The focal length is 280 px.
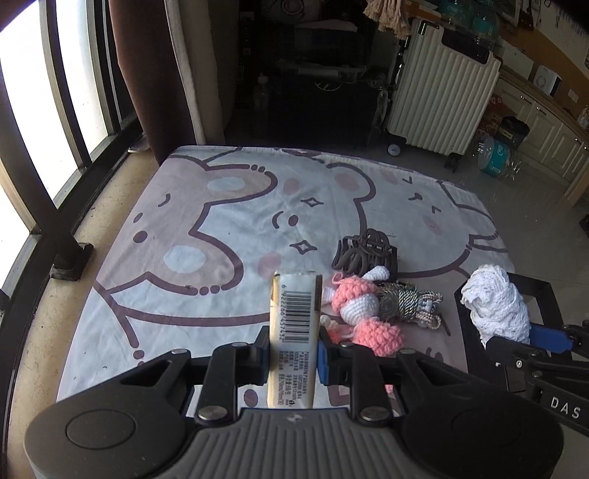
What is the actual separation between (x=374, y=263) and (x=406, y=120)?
29.49 inches

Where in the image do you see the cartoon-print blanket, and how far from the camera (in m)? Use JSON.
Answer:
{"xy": [221, 228], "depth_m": 0.392}

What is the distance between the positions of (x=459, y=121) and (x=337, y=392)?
98.9 cm

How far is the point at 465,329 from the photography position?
1.044ft

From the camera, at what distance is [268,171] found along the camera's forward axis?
479mm

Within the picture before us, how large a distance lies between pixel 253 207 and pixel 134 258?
20.0 cm

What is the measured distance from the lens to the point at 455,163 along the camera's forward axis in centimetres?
89.1

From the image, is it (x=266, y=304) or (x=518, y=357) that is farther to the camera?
(x=266, y=304)

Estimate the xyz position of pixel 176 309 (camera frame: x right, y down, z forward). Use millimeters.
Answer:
(-143, 49, 312)

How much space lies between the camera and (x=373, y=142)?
3.072 feet

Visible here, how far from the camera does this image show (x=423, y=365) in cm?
8.4

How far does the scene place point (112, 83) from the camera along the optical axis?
14.86 inches

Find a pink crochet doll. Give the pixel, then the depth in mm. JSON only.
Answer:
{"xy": [361, 306], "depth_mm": 285}

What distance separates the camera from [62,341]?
310 mm

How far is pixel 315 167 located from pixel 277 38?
590mm

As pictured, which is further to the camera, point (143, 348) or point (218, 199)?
point (218, 199)

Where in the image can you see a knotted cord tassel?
(401, 304)

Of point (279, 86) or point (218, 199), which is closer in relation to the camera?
point (218, 199)

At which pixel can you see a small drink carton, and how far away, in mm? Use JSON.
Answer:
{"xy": [293, 331], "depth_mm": 127}

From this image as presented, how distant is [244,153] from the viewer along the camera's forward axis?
0.504 metres

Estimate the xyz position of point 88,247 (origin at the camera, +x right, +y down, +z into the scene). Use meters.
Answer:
(-0.386, -0.041, 0.409)
